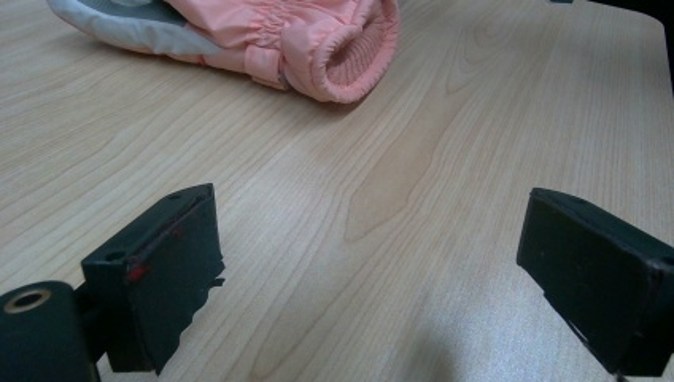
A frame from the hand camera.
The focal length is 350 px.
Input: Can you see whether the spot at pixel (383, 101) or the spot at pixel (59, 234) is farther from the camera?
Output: the spot at pixel (383, 101)
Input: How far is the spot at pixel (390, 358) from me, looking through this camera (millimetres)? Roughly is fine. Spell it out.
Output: one hundred nine millimetres
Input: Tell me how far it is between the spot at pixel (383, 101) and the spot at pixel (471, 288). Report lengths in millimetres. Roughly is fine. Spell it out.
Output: one hundred nineteen millimetres
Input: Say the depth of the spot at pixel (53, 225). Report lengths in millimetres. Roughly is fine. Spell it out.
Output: one hundred thirty-five millimetres
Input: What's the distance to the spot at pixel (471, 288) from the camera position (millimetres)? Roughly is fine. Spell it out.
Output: one hundred twenty-six millimetres
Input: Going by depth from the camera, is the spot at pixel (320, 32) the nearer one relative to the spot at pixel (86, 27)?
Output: yes
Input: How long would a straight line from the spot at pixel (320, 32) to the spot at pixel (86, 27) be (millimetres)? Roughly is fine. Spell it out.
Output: one hundred sixty millimetres
